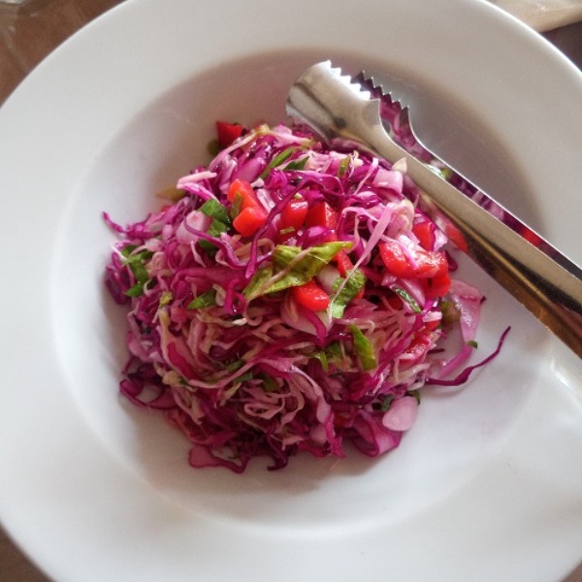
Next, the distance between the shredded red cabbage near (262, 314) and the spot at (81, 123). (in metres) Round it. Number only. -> 0.11
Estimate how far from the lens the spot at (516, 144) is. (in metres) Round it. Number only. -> 0.41
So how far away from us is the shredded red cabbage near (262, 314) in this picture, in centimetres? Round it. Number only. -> 39
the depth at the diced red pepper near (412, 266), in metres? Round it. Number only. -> 0.39
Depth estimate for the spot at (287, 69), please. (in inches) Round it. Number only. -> 17
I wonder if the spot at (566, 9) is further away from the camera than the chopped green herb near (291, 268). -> Yes
